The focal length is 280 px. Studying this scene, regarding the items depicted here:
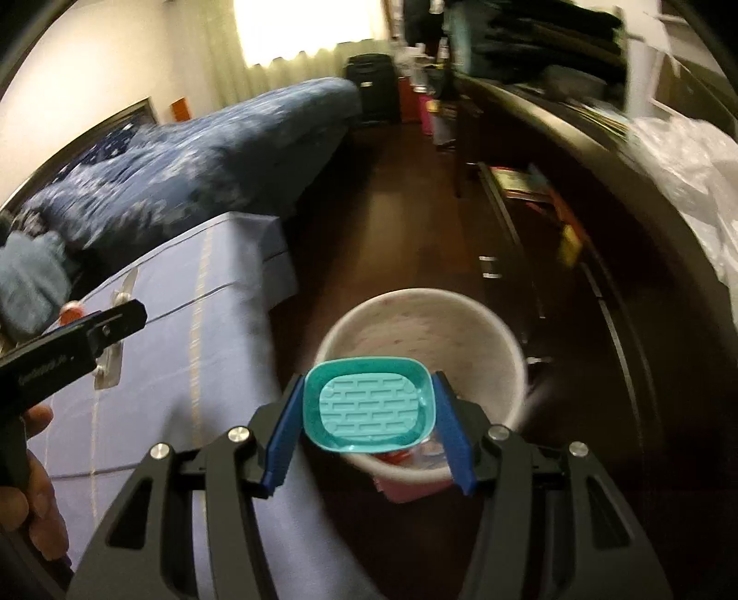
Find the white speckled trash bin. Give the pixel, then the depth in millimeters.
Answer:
[424,333], 392 millimeters

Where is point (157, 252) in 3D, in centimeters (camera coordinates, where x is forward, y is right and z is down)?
(35.7, -34.4, -8.8)

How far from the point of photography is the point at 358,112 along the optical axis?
164.1 centimetres

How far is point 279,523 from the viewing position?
0.128 meters

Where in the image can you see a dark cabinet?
[615, 254]

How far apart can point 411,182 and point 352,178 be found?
13.86 inches

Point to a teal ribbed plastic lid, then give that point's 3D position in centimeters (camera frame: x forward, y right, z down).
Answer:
[367,402], at (11.2, -0.1, 3.9)

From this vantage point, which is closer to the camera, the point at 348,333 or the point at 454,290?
the point at 348,333

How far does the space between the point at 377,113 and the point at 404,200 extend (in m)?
1.531

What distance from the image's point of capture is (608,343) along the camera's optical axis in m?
0.192

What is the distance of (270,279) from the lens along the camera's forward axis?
0.549 metres

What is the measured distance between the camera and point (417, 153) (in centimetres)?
173.1

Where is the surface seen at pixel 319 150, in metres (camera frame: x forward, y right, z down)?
(1.205, -0.245, -0.751)

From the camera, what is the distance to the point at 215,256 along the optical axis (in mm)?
313

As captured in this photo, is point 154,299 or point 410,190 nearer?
point 154,299

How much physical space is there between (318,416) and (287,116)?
97.9cm

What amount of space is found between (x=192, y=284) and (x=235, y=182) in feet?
1.406

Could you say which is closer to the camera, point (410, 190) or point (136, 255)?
point (136, 255)

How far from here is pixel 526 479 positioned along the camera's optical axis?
5.4 cm

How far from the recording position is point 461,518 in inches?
17.84
